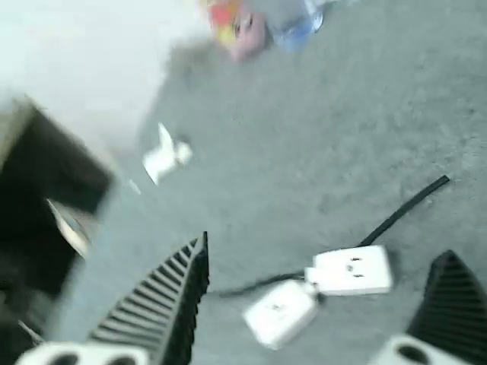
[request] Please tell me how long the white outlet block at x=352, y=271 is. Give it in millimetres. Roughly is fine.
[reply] 59 millimeters
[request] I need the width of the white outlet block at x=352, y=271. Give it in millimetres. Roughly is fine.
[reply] 31 millimeters
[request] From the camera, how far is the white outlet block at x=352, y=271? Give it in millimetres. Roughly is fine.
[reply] 237 millimeters
